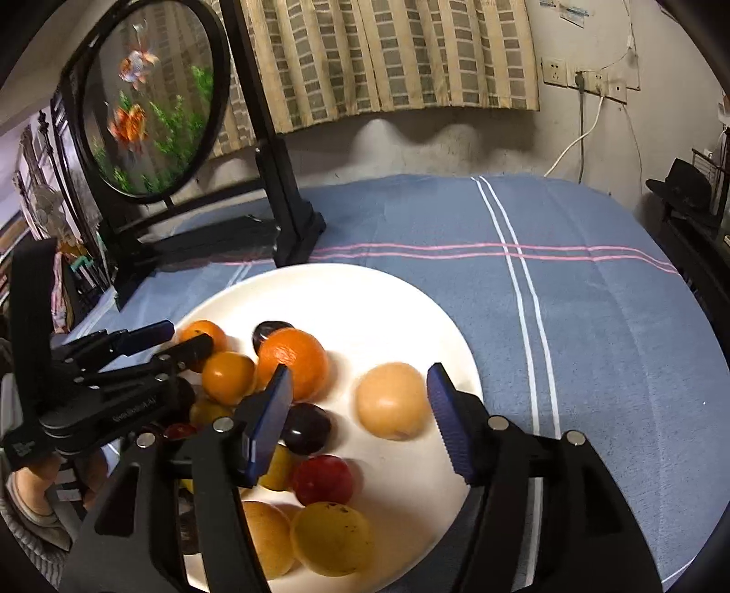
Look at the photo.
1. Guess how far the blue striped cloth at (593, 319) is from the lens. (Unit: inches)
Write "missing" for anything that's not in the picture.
6.1
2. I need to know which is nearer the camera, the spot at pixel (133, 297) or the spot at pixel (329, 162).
spot at pixel (133, 297)
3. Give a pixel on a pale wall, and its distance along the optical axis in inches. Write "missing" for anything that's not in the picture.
(456, 146), 29.5 in
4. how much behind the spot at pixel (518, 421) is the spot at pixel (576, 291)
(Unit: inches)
1.9
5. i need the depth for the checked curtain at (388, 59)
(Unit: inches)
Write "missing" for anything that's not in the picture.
21.3
